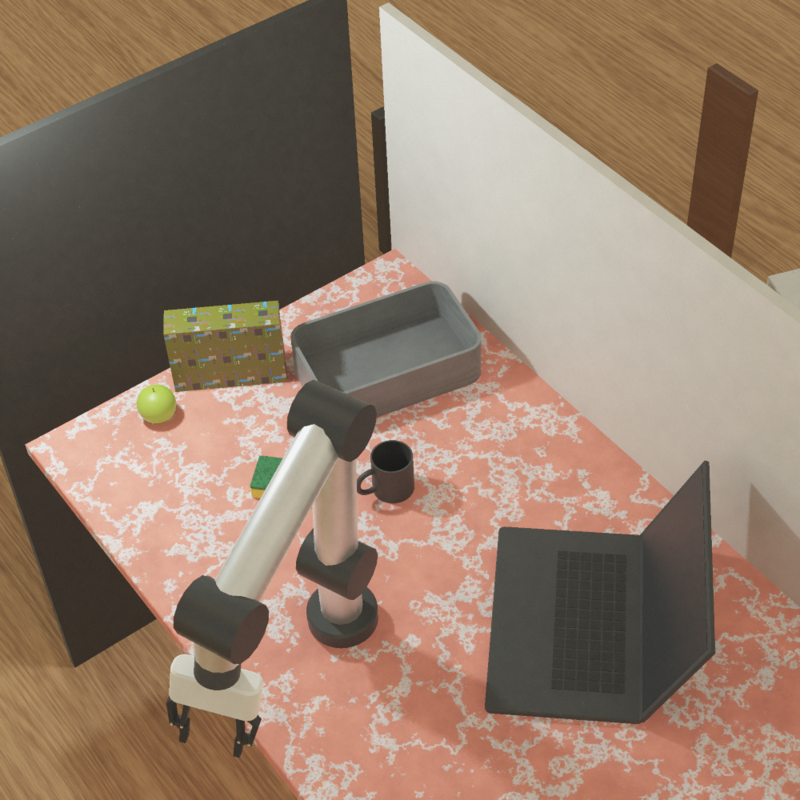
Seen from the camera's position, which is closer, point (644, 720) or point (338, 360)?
point (644, 720)

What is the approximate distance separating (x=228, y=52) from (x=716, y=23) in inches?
109.05

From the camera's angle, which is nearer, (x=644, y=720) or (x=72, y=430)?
(x=644, y=720)

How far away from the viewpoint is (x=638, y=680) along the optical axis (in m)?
2.452

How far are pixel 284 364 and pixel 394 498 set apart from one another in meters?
0.351

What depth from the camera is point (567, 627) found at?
252.1cm

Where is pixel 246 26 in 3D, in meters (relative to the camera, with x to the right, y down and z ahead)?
(-0.504, -1.223, 5.212)

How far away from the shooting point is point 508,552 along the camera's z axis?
8.609 ft

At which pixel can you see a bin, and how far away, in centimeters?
[392,348], 295.9 centimeters

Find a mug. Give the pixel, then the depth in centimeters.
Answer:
(390, 472), 265.6 centimeters

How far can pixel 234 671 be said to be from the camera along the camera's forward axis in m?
2.152

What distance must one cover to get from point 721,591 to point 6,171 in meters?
1.357

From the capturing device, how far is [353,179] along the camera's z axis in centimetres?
316.8

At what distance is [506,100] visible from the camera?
100.64 inches

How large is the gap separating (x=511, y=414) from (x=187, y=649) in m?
0.723

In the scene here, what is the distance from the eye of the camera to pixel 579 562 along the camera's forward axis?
102.60 inches

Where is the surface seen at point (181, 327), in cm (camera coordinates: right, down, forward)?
(-38.5, -12.7, 280.4)

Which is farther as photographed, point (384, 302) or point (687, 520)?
point (384, 302)

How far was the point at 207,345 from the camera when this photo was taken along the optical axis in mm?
2824
